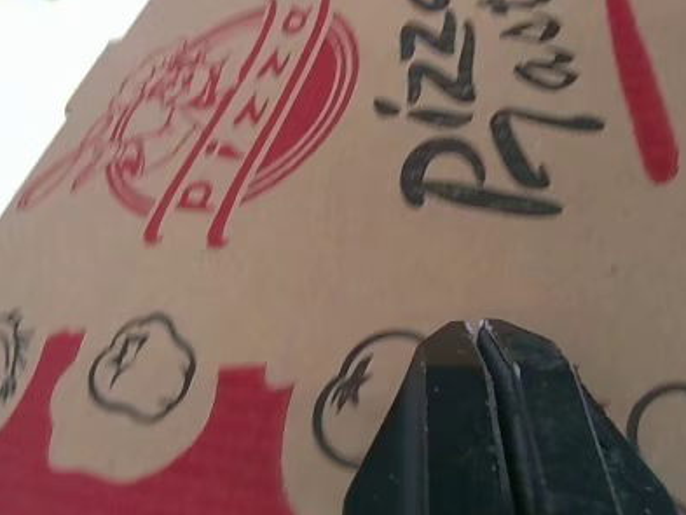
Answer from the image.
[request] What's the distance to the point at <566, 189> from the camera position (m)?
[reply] 0.117
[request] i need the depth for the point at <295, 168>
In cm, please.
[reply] 14.9
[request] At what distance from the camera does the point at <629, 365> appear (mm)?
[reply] 94
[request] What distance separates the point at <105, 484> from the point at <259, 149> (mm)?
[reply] 76
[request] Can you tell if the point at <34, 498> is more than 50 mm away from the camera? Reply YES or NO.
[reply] YES
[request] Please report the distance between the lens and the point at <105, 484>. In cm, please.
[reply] 12.0
